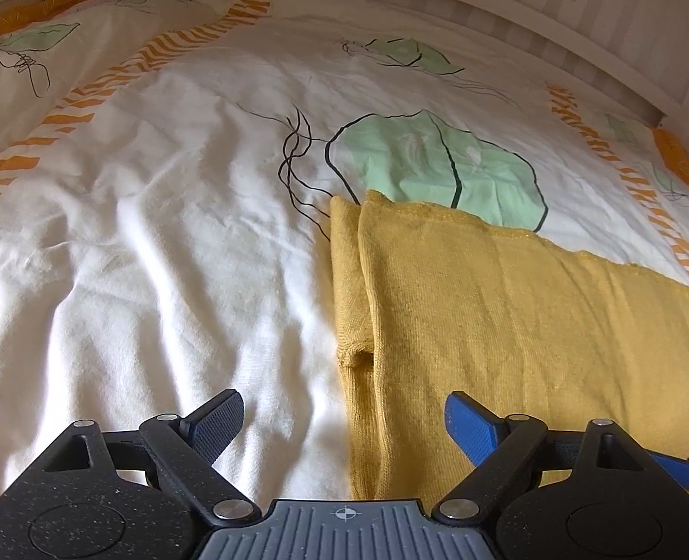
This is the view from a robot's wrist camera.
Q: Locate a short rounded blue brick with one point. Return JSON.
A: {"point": null}
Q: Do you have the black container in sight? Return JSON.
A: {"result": false}
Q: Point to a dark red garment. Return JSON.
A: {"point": null}
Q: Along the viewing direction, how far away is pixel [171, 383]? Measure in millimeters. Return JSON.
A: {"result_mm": 159}
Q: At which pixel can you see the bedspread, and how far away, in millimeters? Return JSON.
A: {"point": [144, 234], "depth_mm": 216}
